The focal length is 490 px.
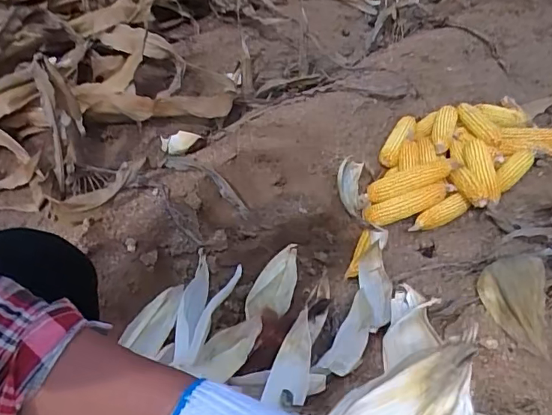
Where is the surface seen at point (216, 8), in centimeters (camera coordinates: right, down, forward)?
(-20.8, -69.0, 170.2)

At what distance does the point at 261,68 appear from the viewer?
153.4 centimetres

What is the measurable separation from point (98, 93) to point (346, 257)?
768mm

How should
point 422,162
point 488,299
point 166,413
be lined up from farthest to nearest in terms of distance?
point 422,162, point 488,299, point 166,413

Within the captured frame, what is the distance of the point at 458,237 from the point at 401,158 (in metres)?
0.238

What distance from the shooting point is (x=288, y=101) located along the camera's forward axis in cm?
128.1

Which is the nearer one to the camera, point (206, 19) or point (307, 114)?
point (307, 114)

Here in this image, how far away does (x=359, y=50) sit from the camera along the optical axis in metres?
1.642

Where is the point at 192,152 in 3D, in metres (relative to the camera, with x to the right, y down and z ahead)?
(-0.192, -0.127, 1.139)

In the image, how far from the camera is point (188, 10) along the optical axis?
1.671m

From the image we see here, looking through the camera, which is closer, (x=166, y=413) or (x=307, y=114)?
(x=166, y=413)

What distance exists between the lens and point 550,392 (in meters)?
0.653

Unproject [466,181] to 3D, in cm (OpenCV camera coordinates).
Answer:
(40.7, -5.5, 104.8)

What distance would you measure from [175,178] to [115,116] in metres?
0.391

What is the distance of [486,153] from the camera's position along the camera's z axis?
3.557ft

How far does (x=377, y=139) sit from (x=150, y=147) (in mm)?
574

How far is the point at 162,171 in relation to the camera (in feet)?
3.365

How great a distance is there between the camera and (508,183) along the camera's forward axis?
108.6 centimetres

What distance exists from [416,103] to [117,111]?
2.523 feet

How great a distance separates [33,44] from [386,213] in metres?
1.076

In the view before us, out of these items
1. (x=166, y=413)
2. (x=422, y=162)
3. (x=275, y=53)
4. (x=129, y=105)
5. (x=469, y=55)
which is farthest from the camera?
(x=275, y=53)

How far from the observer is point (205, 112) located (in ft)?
4.154

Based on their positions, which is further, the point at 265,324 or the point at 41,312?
the point at 265,324
